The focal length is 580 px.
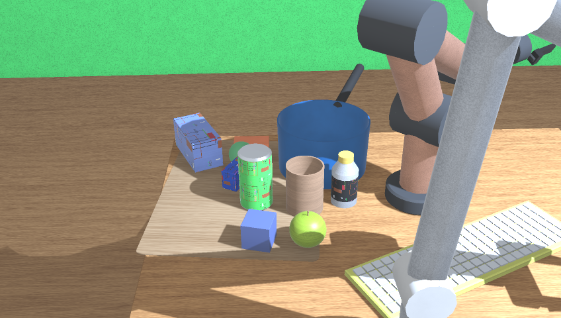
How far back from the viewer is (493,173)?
127.5cm

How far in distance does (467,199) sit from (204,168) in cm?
71.8

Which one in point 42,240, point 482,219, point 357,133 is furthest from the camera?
point 42,240

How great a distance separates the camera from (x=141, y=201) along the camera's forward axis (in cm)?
285.4

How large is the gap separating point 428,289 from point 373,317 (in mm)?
200

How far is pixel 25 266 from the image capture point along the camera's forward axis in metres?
2.448

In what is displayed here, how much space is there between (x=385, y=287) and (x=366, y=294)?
33 millimetres

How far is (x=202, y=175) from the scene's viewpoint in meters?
1.275

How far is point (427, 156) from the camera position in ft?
3.621

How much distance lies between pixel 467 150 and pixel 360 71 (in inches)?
31.40

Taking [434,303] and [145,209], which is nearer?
[434,303]

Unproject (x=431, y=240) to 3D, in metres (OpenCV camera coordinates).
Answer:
(0.186, 0.100, 0.719)

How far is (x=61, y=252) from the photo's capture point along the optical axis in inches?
99.36

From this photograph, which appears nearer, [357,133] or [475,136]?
[475,136]

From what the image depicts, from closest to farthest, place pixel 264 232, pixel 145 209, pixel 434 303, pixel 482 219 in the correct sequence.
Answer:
pixel 434 303
pixel 264 232
pixel 482 219
pixel 145 209

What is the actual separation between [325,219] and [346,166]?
111 millimetres

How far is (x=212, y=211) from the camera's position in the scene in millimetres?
1162

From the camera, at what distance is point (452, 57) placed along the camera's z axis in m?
1.094

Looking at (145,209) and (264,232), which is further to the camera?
(145,209)

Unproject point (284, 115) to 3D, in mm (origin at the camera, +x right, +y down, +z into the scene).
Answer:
(8, -96, 1297)

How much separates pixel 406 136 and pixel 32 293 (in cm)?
180.8

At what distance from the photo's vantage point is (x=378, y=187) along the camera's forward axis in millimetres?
1232

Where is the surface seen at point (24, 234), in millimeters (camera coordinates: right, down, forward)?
(-1155, 342, 2634)
